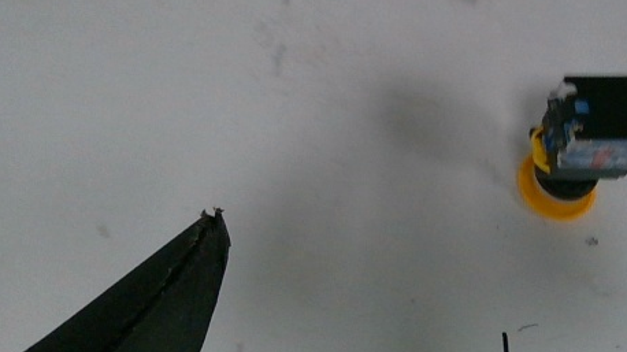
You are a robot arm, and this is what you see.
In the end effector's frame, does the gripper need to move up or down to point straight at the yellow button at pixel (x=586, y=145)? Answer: Down.
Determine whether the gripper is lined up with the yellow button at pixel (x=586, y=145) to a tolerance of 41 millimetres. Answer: No.
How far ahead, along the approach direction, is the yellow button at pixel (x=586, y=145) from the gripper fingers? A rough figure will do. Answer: 109 millimetres.
